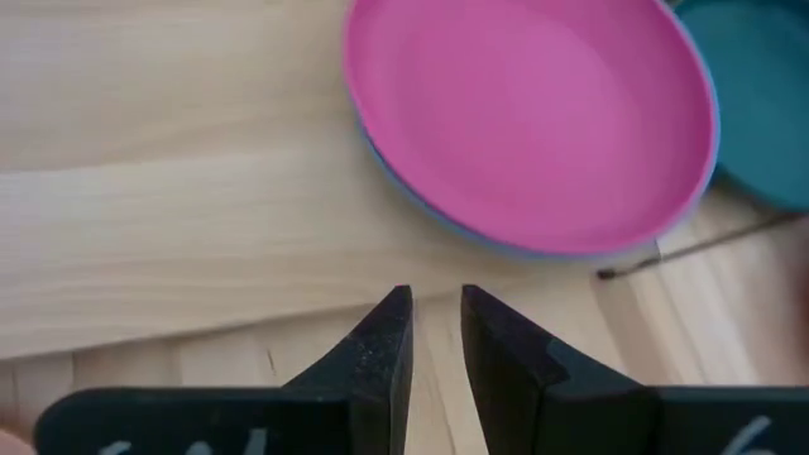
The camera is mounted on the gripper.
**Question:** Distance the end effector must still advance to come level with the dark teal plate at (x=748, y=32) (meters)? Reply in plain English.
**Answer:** Only counting the approach direction, the dark teal plate at (x=748, y=32) is forward of the fingertip plane by 0.276 m.

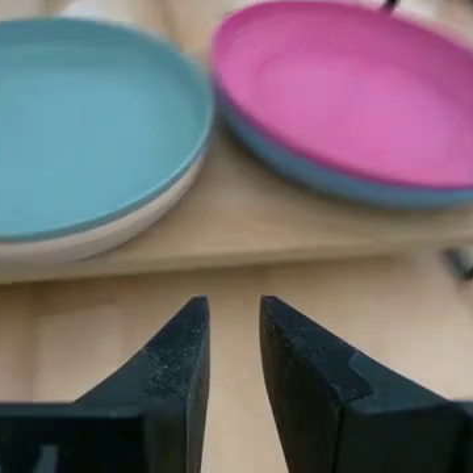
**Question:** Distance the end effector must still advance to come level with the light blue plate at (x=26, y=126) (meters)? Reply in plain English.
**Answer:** Only counting the approach direction, the light blue plate at (x=26, y=126) is forward of the fingertip plane by 0.173 m.

